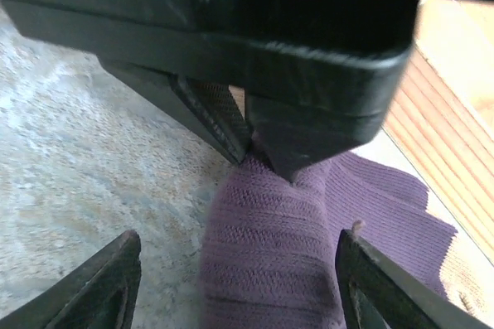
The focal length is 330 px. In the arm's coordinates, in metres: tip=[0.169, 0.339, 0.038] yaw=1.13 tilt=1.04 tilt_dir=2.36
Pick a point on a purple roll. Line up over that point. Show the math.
Purple roll: at (271, 263)
Spot straight below the gripper: (237, 249)
Gap right in the image ≈ 0.008 m
Gap up in the image ≈ -0.004 m
Image right, in the arm's axes = (cos(yaw), sin(yaw)) = (cos(1.13), sin(1.13)) = (0.427, 0.904)
Image up, in the arm's axes = (-sin(yaw), cos(yaw)) = (-0.904, 0.427)
Move = gap right * image right + gap up * image up = 0.008 * (0.427, 0.904) + (-0.004) * (-0.904, 0.427) = (0.007, 0.006) m
New position = tip + move = (0.169, 0.339) + (0.007, 0.006) = (0.176, 0.345) m
Distance to move = sqrt(0.007^2 + 0.006^2) = 0.009 m
Lined up before the move (within 0.02 m)? 0.009 < 0.02, so yes
